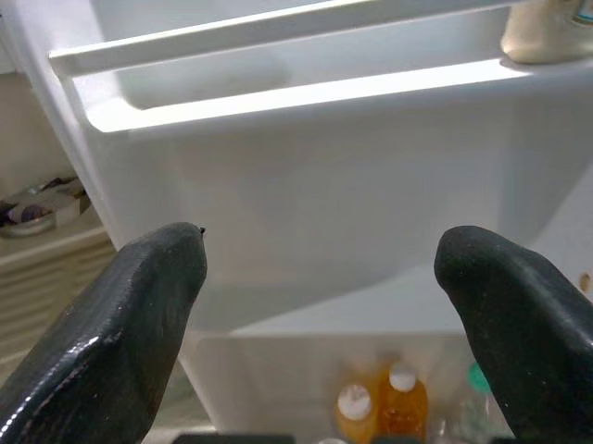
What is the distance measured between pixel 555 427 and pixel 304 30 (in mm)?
203

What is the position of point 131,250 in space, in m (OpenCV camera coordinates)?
(-0.034, 0.005, 0.074)

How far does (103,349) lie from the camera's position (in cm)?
5.6

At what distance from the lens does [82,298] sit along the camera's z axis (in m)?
0.06

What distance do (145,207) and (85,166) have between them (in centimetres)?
6.1

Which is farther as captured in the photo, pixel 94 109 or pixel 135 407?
pixel 94 109

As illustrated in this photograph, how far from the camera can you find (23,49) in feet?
0.72

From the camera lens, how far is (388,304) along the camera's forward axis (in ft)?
1.20

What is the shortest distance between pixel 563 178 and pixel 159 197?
32.5 centimetres

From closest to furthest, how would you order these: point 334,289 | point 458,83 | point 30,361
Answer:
point 30,361 → point 458,83 → point 334,289

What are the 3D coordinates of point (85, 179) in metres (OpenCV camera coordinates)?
(-0.154, -0.031, 0.266)

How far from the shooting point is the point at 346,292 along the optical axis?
0.39 meters

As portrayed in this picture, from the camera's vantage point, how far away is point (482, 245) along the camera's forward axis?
83mm

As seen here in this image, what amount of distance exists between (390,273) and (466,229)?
30.6 centimetres

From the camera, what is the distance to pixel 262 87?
287 millimetres

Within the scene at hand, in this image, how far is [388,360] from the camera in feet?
1.55

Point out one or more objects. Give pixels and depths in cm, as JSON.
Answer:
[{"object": "orange bottles", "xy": [380, 407], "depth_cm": 48.3}]

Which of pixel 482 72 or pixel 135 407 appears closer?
pixel 135 407
